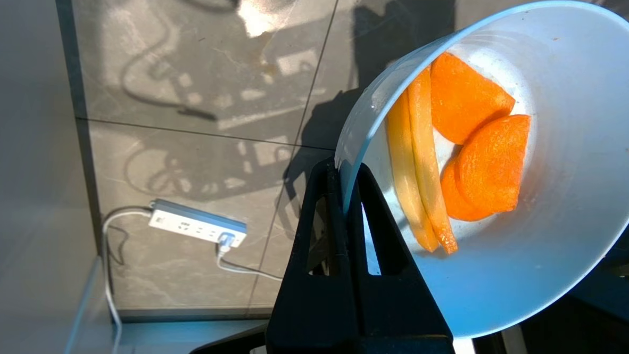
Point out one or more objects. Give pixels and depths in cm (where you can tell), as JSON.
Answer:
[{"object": "scraps", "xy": [456, 150]}, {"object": "white power strip", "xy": [198, 230], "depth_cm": 77.8}]

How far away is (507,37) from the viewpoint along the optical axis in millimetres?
119

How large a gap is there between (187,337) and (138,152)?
0.644 meters

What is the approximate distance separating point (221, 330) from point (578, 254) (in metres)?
1.117

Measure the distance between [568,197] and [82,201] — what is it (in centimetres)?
63.6

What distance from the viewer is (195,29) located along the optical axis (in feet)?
1.769

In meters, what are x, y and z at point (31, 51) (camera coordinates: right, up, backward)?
(-0.295, 0.130, -0.358)

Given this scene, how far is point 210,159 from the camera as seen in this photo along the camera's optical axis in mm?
700

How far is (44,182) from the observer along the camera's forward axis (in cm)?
41.1

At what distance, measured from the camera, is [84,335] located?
61.4 centimetres

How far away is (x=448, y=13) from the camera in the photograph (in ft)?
1.974

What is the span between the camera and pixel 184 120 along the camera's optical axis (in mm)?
634

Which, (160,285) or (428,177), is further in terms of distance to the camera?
(160,285)

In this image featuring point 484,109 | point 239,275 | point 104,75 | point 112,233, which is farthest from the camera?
point 239,275

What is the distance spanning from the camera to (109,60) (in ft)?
1.784

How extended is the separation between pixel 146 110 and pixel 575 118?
2.056 ft

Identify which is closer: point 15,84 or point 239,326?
point 15,84

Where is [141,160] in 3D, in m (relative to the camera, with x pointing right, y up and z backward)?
(-0.338, 0.032, -0.671)
